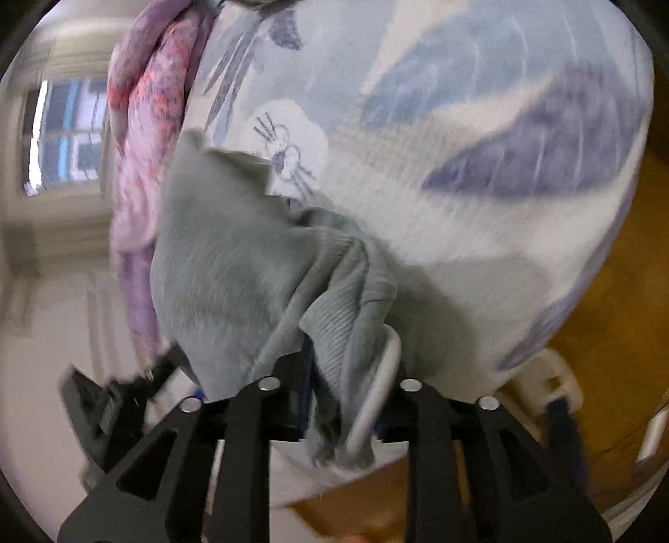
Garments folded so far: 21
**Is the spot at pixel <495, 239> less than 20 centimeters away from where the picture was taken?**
Yep.

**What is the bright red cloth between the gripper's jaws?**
It's grey, not red; it looks like a garment.

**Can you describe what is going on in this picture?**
A black gripper is holding a bunched-up grey cloth item against a surface covered in leaf-patterned fabric, in a room with a window and a wooden floor.

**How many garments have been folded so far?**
So far, 21 garments have been folded.

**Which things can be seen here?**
Black gripper, grey cloth, leaf-patterned fabric, pink floral fabric, window, wooden floor

